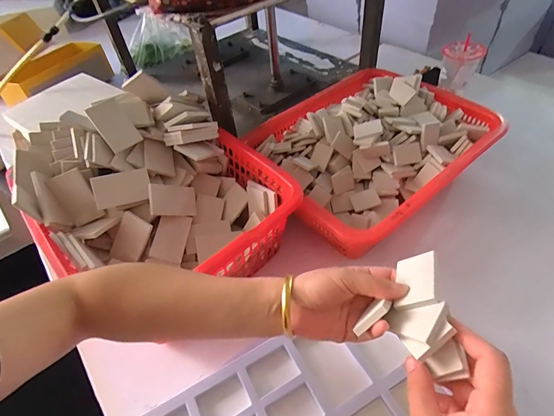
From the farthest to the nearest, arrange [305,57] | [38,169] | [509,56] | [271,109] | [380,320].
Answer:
[509,56], [305,57], [271,109], [38,169], [380,320]

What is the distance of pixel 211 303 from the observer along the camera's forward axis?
1.063 ft

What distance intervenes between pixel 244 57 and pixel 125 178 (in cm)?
65.6

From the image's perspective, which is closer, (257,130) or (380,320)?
(380,320)

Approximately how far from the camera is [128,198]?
24.43 inches

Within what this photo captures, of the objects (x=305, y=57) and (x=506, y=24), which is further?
(x=506, y=24)

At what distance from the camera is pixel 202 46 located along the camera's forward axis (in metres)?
0.579

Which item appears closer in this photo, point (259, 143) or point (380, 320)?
point (380, 320)

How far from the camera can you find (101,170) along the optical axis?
58.0 cm

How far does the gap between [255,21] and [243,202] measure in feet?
2.613

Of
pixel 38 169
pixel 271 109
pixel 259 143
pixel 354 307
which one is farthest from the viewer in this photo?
pixel 271 109

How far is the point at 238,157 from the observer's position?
2.150 feet

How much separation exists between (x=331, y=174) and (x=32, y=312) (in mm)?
542

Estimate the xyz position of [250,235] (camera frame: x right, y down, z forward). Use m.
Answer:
(-0.037, 0.039, 0.479)

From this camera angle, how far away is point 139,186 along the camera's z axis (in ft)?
1.991

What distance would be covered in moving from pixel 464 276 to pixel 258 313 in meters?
0.447

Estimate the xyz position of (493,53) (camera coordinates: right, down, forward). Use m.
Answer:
(0.898, -0.639, 1.397)

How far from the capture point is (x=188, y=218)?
627mm

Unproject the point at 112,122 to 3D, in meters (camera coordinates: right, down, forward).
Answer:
(-0.309, -0.161, 0.633)

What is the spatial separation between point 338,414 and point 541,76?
1.696m

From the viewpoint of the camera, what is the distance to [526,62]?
57.15 inches

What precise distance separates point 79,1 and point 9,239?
0.932 metres

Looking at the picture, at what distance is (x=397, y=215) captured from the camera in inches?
20.54
